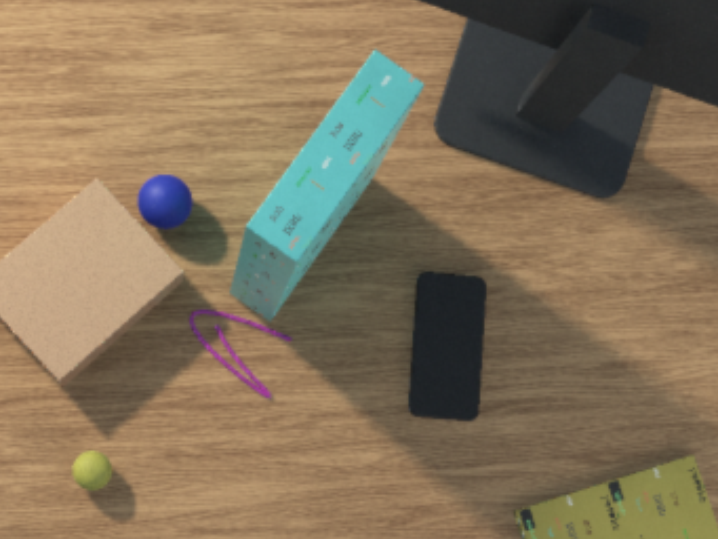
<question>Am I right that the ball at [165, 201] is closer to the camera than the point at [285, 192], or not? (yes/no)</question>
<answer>no</answer>
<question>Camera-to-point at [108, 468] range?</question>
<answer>about 1.42 m</answer>
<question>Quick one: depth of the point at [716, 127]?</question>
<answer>about 1.62 m</answer>
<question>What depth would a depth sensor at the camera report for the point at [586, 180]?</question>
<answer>about 1.57 m</answer>
